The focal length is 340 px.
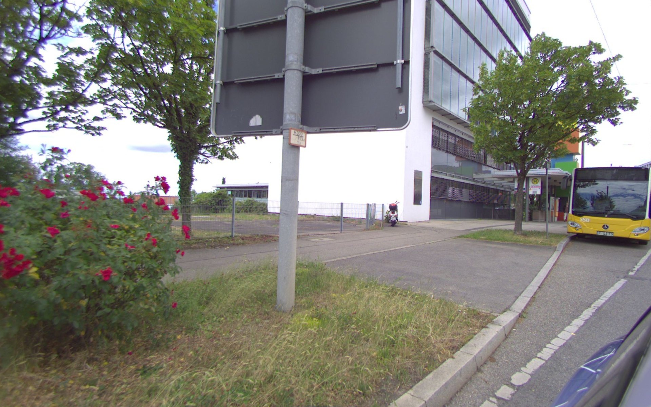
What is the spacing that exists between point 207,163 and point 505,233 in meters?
11.8

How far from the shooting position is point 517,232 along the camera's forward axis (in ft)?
44.9

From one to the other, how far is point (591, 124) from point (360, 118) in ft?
46.2

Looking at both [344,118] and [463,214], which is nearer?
[344,118]

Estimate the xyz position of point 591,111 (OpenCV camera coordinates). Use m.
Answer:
(9.97, -3.13, 12.42)

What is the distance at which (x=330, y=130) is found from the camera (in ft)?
13.6

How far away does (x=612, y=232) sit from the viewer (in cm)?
1287

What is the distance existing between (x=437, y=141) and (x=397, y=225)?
824 cm

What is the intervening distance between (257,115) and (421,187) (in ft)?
56.9

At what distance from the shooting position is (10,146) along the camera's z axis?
79.7ft

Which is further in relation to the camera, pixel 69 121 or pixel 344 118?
pixel 69 121

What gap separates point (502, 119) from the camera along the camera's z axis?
1271 cm

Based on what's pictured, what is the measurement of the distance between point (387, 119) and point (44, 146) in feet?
11.2

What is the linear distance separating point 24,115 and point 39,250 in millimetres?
6771

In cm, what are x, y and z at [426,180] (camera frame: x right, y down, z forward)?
(654, -116, 2093)

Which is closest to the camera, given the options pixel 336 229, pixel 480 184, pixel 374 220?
pixel 336 229

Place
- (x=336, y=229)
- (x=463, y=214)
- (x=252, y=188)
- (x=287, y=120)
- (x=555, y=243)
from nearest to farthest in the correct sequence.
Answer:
(x=287, y=120) → (x=555, y=243) → (x=336, y=229) → (x=463, y=214) → (x=252, y=188)

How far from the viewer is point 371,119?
13.3 ft

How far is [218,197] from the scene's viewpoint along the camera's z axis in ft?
30.5

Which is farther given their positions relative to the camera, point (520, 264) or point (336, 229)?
point (336, 229)

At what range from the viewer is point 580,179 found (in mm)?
13779

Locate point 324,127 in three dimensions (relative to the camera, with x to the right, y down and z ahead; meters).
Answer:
(0.04, -0.86, 4.16)

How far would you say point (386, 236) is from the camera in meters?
12.1
